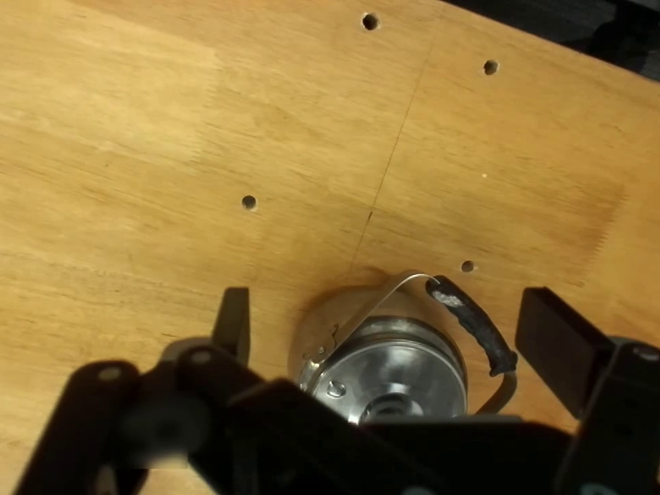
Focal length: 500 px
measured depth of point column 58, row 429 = 8.6 cm
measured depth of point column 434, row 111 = 31.8 cm
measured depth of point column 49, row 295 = 32.7 cm
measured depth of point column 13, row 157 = 29.8 cm
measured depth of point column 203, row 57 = 29.2 cm
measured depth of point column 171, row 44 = 28.8 cm
